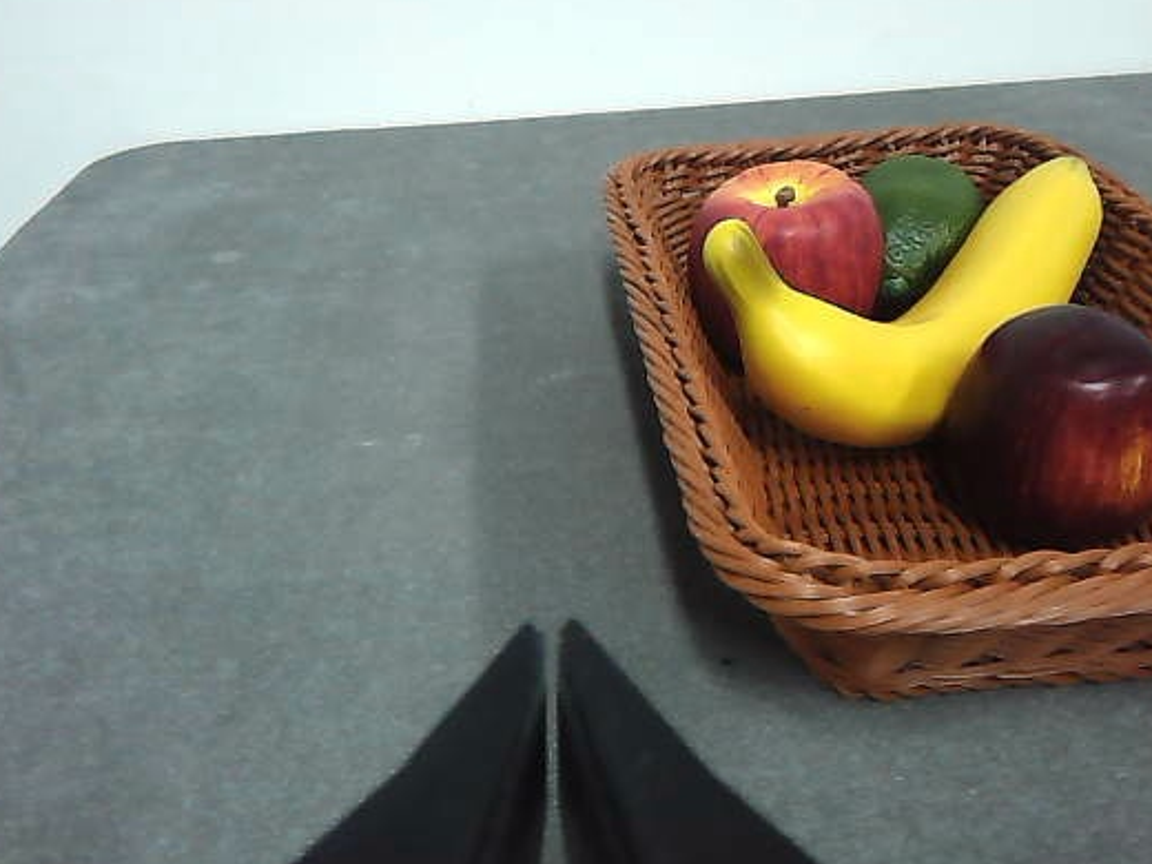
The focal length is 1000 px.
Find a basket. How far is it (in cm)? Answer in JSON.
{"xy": [898, 599], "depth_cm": 20.6}
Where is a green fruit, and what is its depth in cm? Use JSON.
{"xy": [927, 198], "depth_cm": 38.7}
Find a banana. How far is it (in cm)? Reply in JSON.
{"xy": [858, 382], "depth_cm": 29.6}
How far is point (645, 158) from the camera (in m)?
0.442
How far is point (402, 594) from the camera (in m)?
0.303
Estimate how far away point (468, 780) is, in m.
0.085
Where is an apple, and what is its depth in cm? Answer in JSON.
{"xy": [1064, 430], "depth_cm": 26.2}
